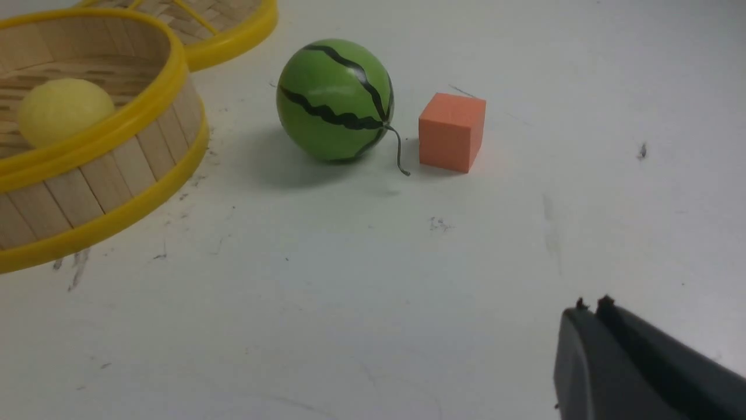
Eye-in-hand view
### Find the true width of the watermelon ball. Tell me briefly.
About 7 centimetres, judging by the image.

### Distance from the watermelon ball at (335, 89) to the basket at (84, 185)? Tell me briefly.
15 centimetres or so.

